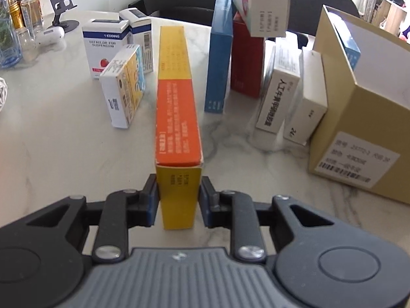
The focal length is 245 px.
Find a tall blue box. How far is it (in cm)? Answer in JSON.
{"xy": [217, 53], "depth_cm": 24.6}
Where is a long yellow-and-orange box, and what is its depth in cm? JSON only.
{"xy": [177, 105], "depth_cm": 14.9}
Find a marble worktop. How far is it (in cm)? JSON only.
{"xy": [54, 131], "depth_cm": 27.4}
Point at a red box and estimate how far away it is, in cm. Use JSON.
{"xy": [246, 60], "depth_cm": 29.2}
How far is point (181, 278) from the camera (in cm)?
5.0
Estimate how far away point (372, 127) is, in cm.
16.7
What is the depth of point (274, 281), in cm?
4.7
